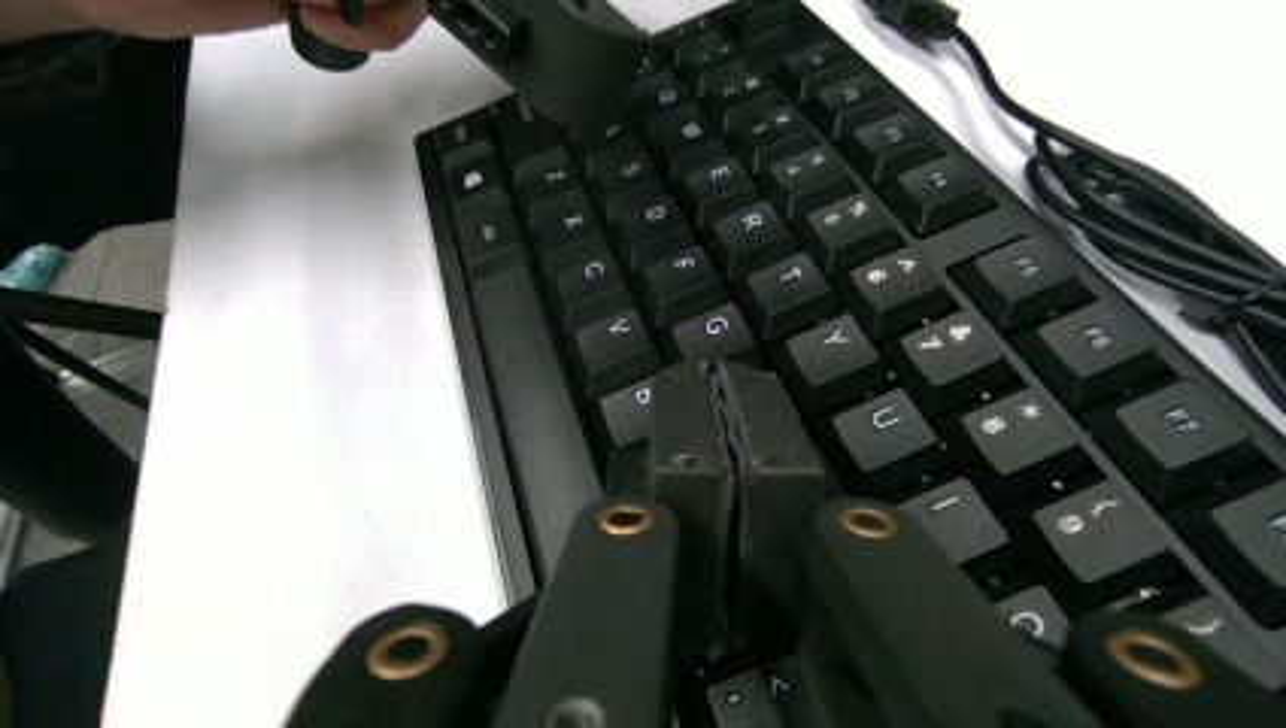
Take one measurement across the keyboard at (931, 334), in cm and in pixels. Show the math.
Real span ~ 16.4 cm
Edges: (439, 269), (1209, 371)
Span in the image = sqrt((1209 - 439)**2 + (371 - 269)**2) = 777 px
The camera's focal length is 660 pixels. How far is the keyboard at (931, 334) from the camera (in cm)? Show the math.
Distance from the camera = focal length * real span / span in the image = 660 * 16.4 / 777 = 13.9 cm
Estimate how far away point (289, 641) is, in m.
0.14
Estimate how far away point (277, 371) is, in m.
0.18
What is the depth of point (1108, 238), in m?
0.14
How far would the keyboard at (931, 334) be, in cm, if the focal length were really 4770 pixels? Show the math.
Distance from the camera = focal length * real span / span in the image = 4770 * 16.4 / 777 = 100.7 cm
